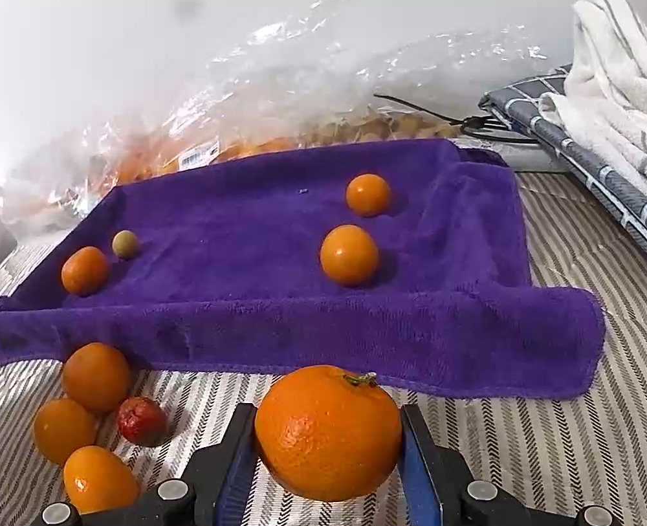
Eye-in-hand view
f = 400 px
Q1. Measure how far the spot at pixel (108, 88) and the spot at pixel (534, 335) are from each other. [inches] Number only.
A1. 23.2

Q2. Which object has the greater depth, the spot at pixel (310, 231) or the spot at pixel (534, 335)?
A2. spot at pixel (310, 231)

Q3. Depth of the spot at pixel (630, 102) from the viewer? [inches] Number only.
A3. 8.2

Q4. Depth-wise, the spot at pixel (108, 88) or the spot at pixel (396, 184): which comes first?
A4. spot at pixel (396, 184)

Q5. Find the real distance, not the image one, between the spot at pixel (310, 231) and the spot at pixel (388, 431). [inches] Number only.
A5. 7.8

Q6. Please tell me the depth of the spot at pixel (388, 431) as seen from the camera. [inches] Number only.
A6. 3.7

Q7. How far is the spot at pixel (358, 197) from me, looking through this camera? [inches] Number only.
A7. 10.7

Q8. I need the actual distance from the spot at pixel (630, 102) to the spot at pixel (358, 197), not the on-screen one. [inches] Number only.
A8. 8.7

